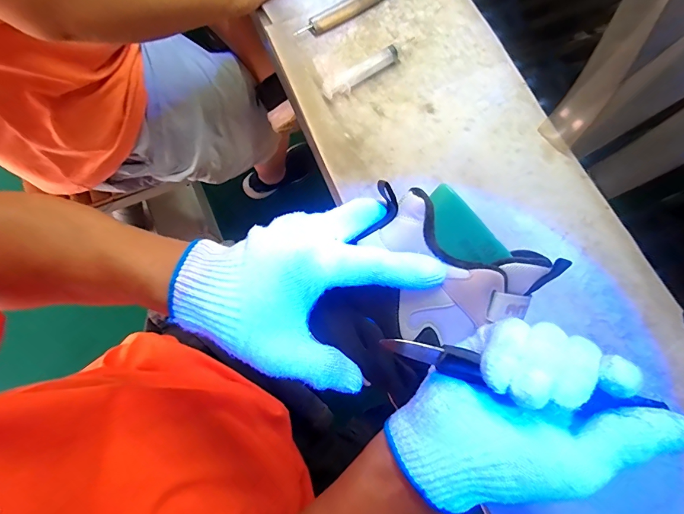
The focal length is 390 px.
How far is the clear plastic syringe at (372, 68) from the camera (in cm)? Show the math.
Edge pixels: (321, 85), (413, 42)
Real size ≈ 13.7 cm
Size in pixels = √((413 − 321)² + (85 − 42)²) = 102 px
Distance from the camera = focal length × real size ÷ size in pixels = 390 × 13.7 ÷ 102 = 52.4 cm
